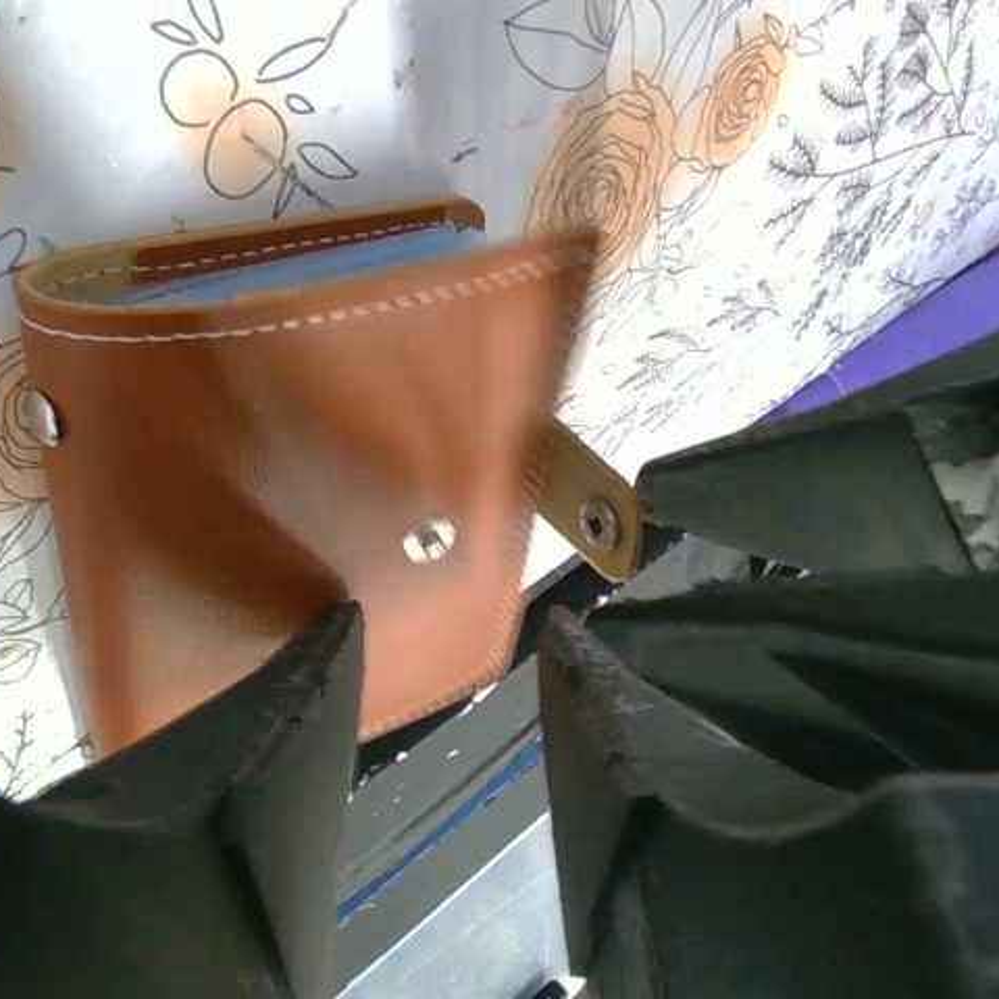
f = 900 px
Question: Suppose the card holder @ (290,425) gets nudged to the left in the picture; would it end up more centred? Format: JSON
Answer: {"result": "no"}

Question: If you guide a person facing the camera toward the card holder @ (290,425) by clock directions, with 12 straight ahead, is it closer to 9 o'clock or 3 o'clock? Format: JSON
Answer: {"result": "3 o'clock"}

